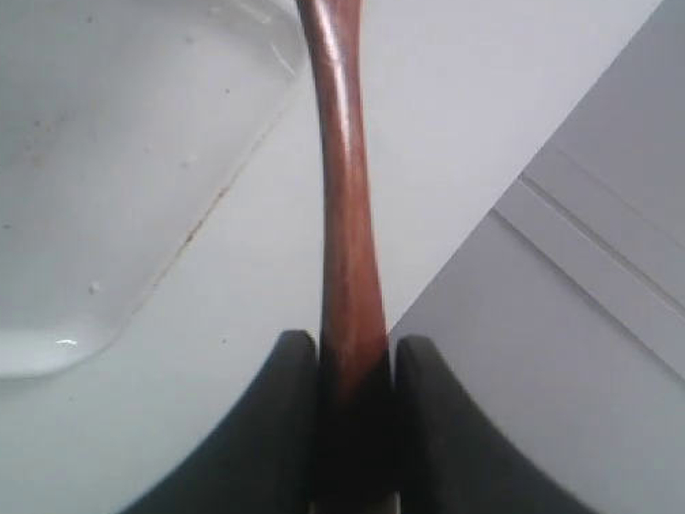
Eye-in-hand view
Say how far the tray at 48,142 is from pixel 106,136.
2.0 cm

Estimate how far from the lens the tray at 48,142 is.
22.5 cm

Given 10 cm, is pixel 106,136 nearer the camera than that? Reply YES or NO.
NO

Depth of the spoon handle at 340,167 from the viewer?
10.8 cm

